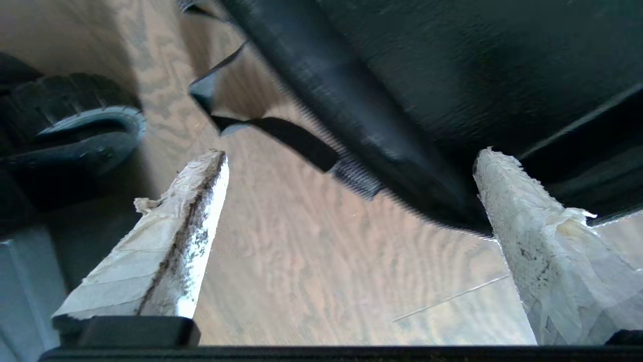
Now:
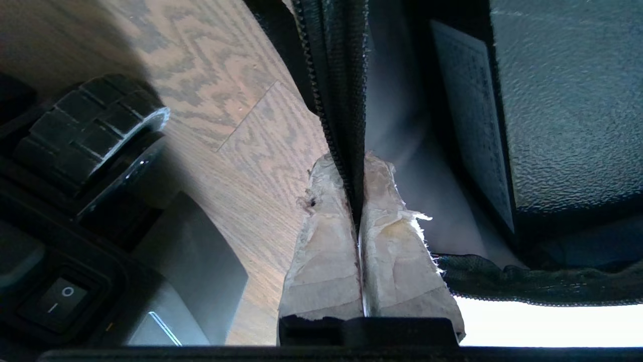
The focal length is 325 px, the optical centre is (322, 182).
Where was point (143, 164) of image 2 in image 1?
[107, 156]
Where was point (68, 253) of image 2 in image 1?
out of view
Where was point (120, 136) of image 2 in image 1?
[82, 116]
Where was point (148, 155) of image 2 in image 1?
[112, 148]
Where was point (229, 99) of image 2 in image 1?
[189, 115]
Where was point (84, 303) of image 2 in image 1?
out of view
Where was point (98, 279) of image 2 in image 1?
out of view
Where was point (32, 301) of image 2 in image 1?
out of view
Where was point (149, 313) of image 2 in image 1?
[11, 249]
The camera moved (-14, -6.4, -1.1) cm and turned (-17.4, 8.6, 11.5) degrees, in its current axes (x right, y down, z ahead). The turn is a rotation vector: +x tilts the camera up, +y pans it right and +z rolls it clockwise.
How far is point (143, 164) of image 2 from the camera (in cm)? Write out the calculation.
Match in image 1: (107, 156)
Lens distortion: small
Without the rotation = (107, 156) rotated by (17.4, -8.6, -11.5) degrees = (1, 100)
Disparity in x = 1 - 143 = -142 px
Pixels from centre = 1 - 322 = -321 px
Depth = (focal length * move right - pixels from centre * move ahead) / disparity = (325 * (-14) - (-321) * (-1.1)) / (-142) = (-4550 - 353.1) / (-142) = -4903.1 / (-142) = 34.5 cm
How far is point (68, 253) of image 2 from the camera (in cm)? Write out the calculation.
Match in image 1: out of view, so can't triangulate
Depth by eye: about 22.0 cm
